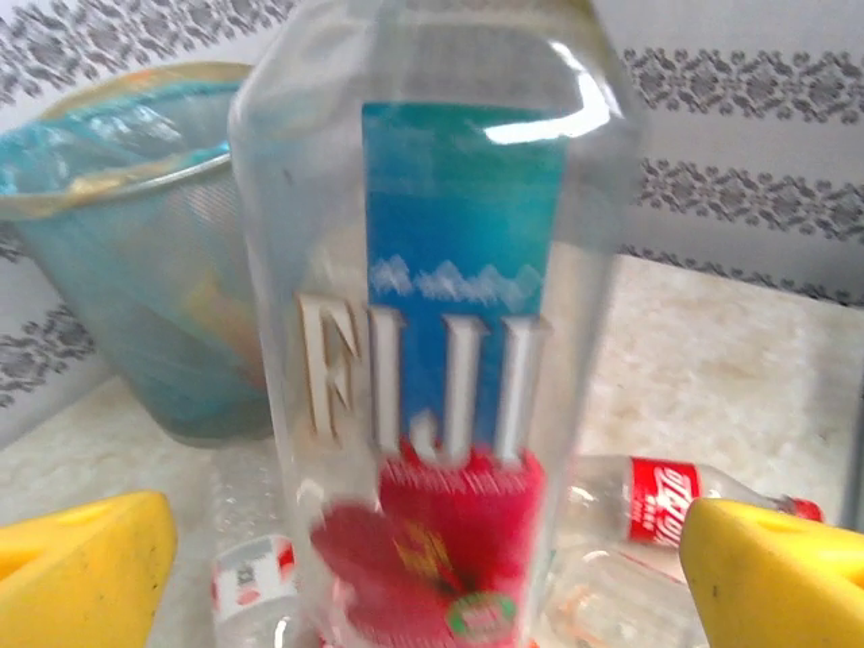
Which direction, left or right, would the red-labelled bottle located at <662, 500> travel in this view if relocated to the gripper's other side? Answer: Left.
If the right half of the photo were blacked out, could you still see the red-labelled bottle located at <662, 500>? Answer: No.
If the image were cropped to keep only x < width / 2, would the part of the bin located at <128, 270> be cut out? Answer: No.
